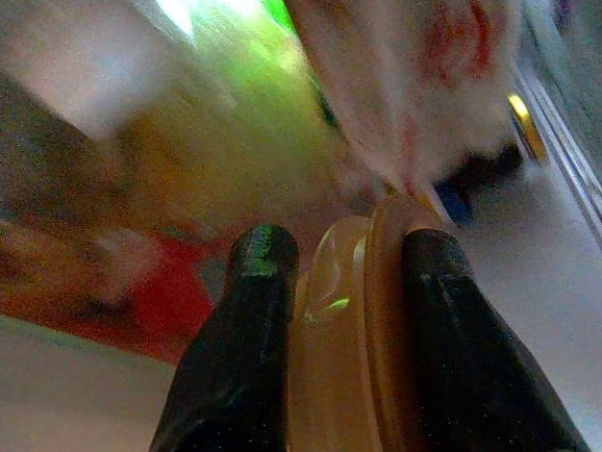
Estimate, in the real 3D scene, the distance from the point at column 470, row 35 to the point at column 347, row 406. (Unit: inches)
9.8
Camera-to-point at column 400, row 314 range? (Unit: inches)
3.0
am i right that the point at column 409, row 279 is further from camera than the point at column 470, row 35
nope
how much further is the point at column 372, row 239 than the point at column 517, row 345 from the cam
(Unit: inches)
1.0
What's the z-distance of the point at column 418, row 60 from the camera? (Unit: inches)
9.4
Report the depth value at the point at column 347, row 406. (Unit: inches)
2.7
Any idea how far the point at column 372, row 239 is from the point at column 517, row 345? (Unit: inches)
1.3
